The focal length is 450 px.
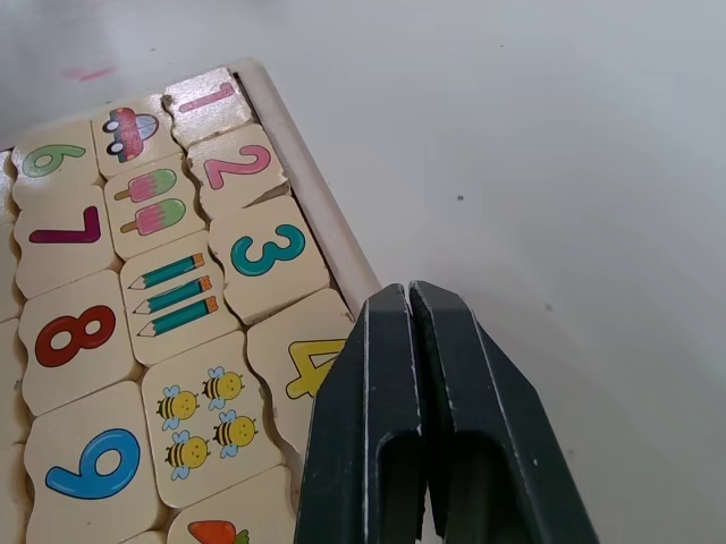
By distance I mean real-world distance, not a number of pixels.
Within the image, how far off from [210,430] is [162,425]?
0.01 metres

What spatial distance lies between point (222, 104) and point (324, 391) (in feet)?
0.42

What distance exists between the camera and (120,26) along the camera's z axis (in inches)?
7.90

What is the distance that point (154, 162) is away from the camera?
0.490ft

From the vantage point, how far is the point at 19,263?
0.434ft

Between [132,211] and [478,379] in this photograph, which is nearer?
[478,379]

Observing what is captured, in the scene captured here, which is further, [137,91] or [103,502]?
[137,91]

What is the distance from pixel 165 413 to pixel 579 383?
9.9 centimetres

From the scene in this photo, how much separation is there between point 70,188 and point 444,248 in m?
0.12

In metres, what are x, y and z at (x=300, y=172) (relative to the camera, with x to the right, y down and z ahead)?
(-0.020, -0.031, 0.143)

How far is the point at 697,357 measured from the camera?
0.11 meters

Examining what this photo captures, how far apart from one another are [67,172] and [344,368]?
136 mm

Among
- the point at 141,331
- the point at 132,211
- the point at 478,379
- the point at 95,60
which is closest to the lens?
the point at 478,379

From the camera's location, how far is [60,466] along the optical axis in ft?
0.33

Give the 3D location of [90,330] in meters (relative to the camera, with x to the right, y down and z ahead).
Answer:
(-0.073, 0.016, 0.118)

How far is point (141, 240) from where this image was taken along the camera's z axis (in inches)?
5.21

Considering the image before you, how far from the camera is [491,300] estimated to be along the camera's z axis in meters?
0.12

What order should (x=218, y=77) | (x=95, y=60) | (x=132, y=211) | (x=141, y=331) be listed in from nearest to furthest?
(x=141, y=331), (x=132, y=211), (x=218, y=77), (x=95, y=60)

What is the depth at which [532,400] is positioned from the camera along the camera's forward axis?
6.4 cm

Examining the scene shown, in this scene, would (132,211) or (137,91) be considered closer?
(132,211)

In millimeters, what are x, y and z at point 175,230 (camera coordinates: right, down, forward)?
(-57, -12, 134)

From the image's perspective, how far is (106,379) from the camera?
111mm

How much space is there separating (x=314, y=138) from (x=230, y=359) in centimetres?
8.0
